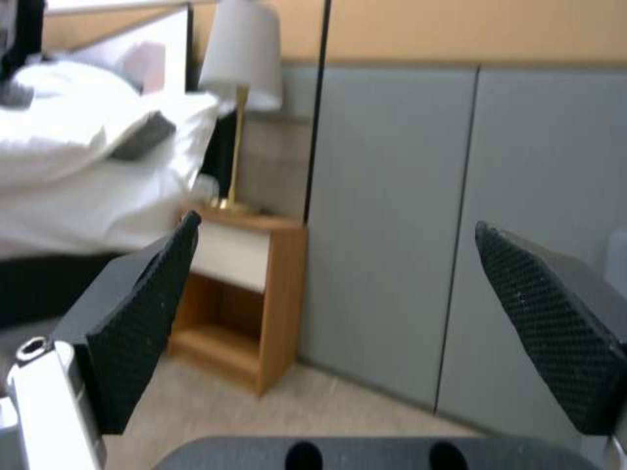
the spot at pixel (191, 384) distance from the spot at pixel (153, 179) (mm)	524
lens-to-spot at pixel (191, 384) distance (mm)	1040
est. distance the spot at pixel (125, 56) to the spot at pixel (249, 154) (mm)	796
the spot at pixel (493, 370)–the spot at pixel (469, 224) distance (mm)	372
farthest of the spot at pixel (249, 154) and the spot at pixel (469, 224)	spot at pixel (249, 154)
